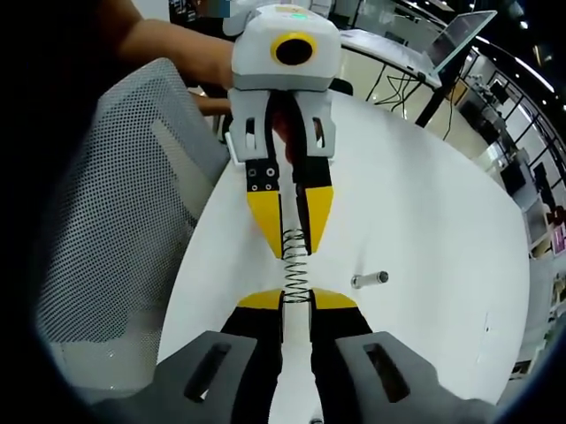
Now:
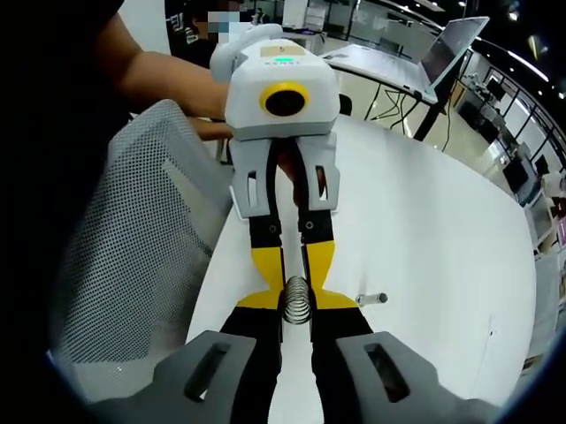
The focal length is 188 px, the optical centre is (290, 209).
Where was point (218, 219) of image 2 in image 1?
[206, 187]
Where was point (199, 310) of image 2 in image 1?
[179, 286]
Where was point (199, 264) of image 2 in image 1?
[182, 234]
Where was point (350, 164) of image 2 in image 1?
[349, 140]
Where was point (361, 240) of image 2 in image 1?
[358, 217]
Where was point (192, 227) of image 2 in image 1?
[178, 195]
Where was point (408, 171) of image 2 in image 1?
[408, 154]
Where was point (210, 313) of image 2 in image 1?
[191, 288]
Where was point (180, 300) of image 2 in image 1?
[162, 275]
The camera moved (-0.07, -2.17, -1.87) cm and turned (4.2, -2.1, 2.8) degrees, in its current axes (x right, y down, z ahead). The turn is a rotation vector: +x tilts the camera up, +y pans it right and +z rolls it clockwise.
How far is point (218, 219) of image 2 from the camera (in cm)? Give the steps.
In image 1: (206, 187)
Lens distortion: too large to triangulate
Depth: about 29.2 cm
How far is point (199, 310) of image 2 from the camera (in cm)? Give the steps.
In image 1: (179, 286)
Lens distortion: too large to triangulate
Depth: about 19.3 cm
